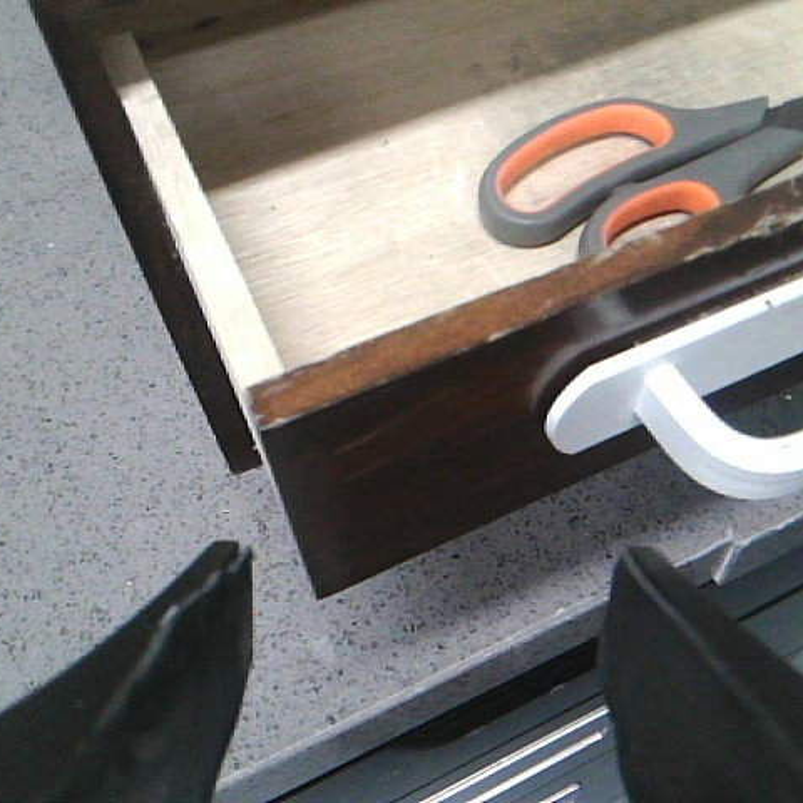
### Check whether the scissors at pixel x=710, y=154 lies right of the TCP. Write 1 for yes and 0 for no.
1

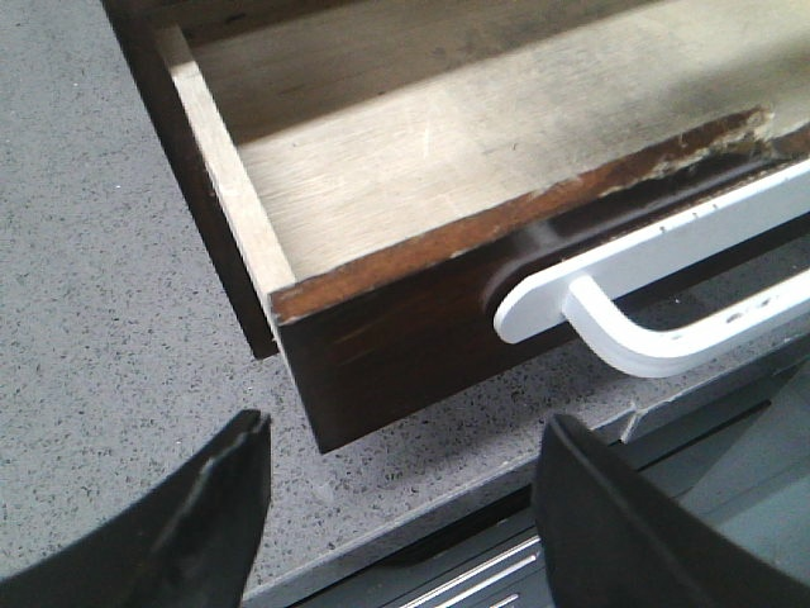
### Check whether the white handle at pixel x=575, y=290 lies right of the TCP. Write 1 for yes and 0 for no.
1

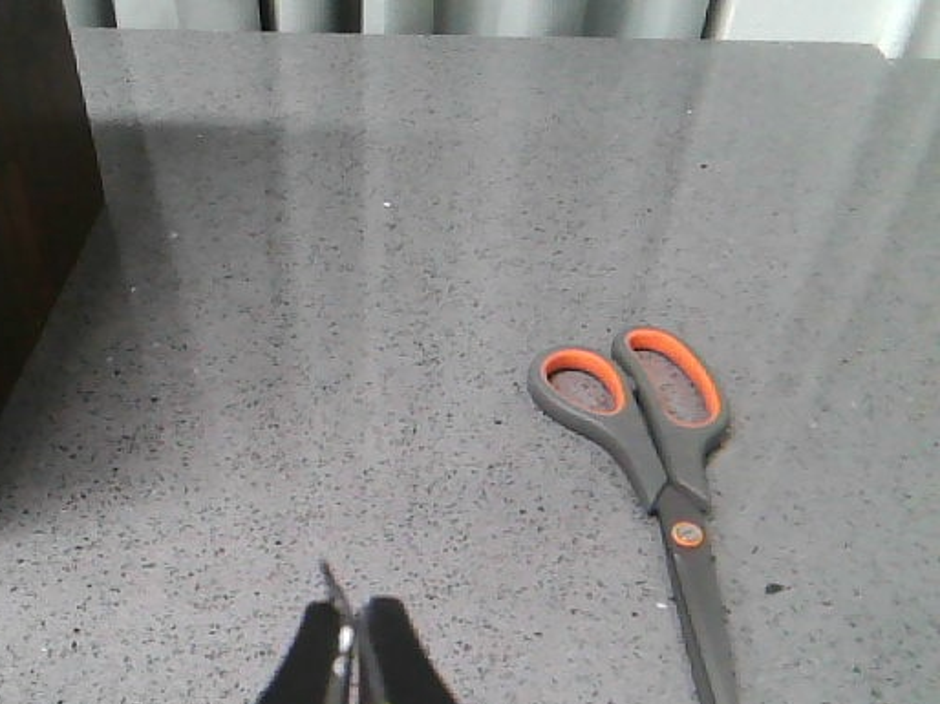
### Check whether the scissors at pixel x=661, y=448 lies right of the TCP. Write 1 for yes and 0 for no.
1

